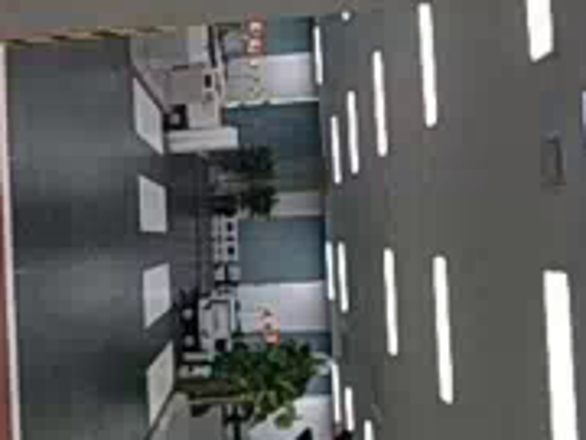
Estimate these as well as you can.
**the depth at the surface at (x=138, y=255)? (in feet) No need to be exact.**
21 feet

**For the log: distance between the surface at (x=346, y=132) and the surface at (x=138, y=255)? (in feet) No need to be exact.**
13 feet

**What's the distance from my viewpoint to the surface at (x=346, y=132)? (in feet) No need to be exact.**
31 feet

**is the camera less than 14 feet away from the surface at (x=200, y=99)**
No

**Checking: how far is the surface at (x=467, y=392) from my camera right now? (in feet) No need to be exact.**
20 feet

**Let me know whether the surface at (x=434, y=92) is farther from the camera than 43 feet.**
No

**Could you tell me how far apart the surface at (x=489, y=415) and the surface at (x=434, y=92) really are? (in feet) No need to be exact.**
9 feet

